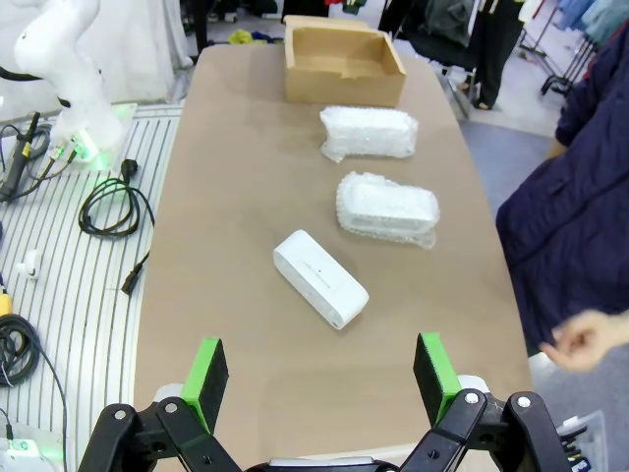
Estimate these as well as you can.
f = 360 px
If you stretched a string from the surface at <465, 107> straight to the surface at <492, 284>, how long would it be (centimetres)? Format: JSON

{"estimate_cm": 210.7}

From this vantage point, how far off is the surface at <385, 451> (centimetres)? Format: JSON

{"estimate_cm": 36.5}

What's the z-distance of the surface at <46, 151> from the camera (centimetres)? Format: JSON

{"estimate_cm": 74.1}

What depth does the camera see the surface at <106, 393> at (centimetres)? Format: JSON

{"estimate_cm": 52.2}

